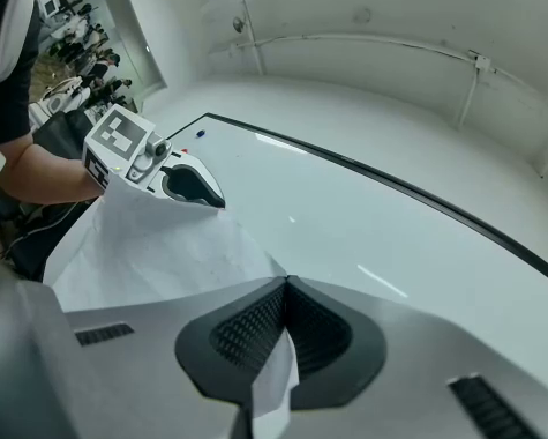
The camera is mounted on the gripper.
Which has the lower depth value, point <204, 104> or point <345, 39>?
Point <345, 39> is nearer.

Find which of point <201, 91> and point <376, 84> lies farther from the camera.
Point <201, 91> lies farther out.

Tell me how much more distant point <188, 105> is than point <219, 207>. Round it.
It's 1.6 meters deeper.

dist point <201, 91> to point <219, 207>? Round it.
Around 2.8 meters, point to point.

